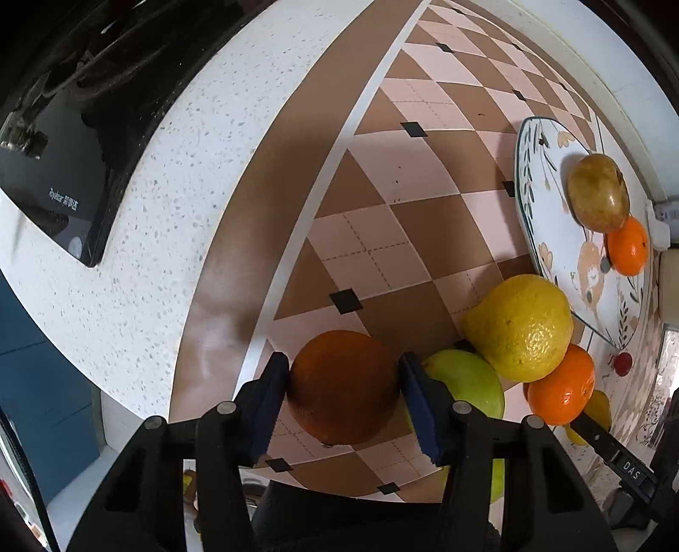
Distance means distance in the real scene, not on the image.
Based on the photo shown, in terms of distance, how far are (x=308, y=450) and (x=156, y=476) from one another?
0.399ft

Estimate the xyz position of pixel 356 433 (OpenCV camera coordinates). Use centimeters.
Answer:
(0.6, 6.1, 9.7)

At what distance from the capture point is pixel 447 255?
14.9 cm

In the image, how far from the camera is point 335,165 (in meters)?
0.139

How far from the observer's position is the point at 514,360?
0.106 m

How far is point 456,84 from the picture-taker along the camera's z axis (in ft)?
0.476

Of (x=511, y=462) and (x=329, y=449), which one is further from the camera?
(x=329, y=449)

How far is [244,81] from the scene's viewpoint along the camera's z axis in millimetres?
130

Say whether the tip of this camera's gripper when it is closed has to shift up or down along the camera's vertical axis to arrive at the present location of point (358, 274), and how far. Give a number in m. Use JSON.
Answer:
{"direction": "up", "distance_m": 0.043}

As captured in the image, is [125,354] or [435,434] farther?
[125,354]

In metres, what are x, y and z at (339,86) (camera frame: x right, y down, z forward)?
(-0.002, -0.137, 0.137)

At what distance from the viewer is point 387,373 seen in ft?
0.335

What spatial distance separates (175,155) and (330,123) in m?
0.104

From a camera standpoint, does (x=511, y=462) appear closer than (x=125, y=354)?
Yes

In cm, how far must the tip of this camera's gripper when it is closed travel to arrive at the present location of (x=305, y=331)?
2.6

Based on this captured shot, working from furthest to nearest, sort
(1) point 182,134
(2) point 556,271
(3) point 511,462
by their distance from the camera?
(2) point 556,271, (1) point 182,134, (3) point 511,462

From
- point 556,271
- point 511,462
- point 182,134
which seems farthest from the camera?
point 556,271

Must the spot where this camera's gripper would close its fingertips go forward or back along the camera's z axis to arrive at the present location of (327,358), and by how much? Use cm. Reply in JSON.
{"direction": "back", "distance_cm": 2.9}

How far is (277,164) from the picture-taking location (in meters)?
0.136

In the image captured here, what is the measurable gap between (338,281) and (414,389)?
7.3 centimetres

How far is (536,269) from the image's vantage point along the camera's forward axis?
0.127 meters

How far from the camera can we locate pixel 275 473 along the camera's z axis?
143mm

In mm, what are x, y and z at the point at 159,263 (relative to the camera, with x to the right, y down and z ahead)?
(-112, -16, 131)

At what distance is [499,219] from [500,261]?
1.16 inches

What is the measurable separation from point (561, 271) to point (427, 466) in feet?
0.602

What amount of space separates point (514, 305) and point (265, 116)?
0.180 m

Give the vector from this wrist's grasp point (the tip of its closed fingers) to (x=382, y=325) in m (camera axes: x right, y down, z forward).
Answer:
(0.023, -0.014, 0.016)
